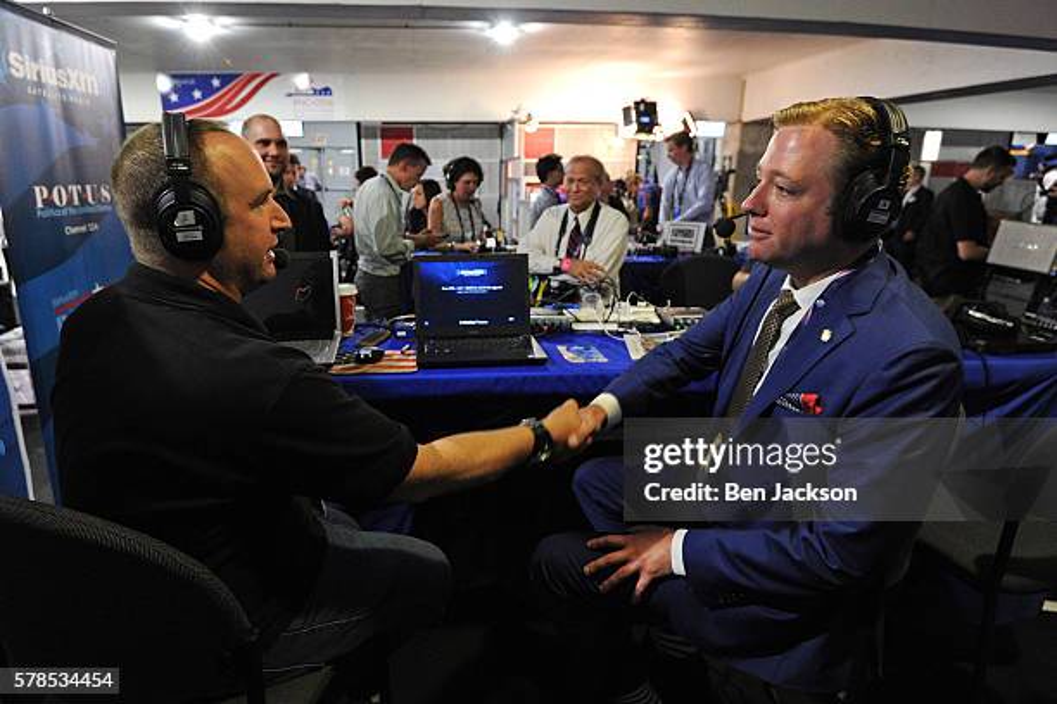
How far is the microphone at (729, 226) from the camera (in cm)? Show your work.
Edge pixels: (745, 211), (720, 238)
Real size parallel to the image plane ≈ 17.1 cm
Size in the image = √((745 - 720)² + (238 - 211)²) = 37 px
Focal length ≈ 610 px
Depth = focal length × real size / size in the image = 610 × 17.1 / 37 = 281.9 cm
